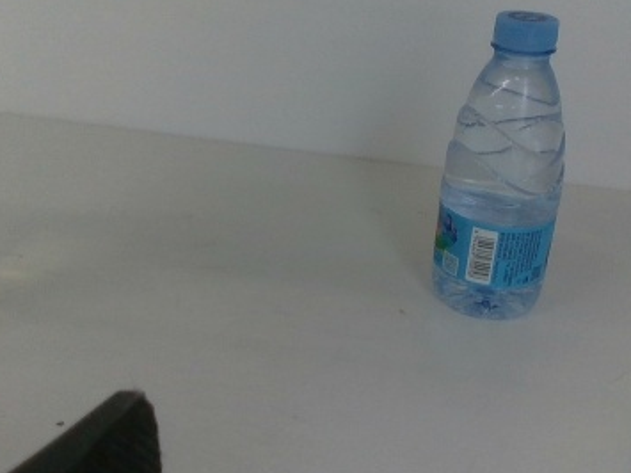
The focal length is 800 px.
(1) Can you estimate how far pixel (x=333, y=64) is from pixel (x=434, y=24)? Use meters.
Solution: ~0.085 metres
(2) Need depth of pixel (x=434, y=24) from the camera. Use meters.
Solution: ~0.598 metres
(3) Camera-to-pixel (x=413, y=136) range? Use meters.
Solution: ~0.646 metres
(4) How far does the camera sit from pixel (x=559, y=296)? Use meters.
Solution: ~0.492 metres
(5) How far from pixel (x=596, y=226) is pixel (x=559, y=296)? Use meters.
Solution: ~0.121 metres
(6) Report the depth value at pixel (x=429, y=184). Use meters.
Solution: ~0.643 metres
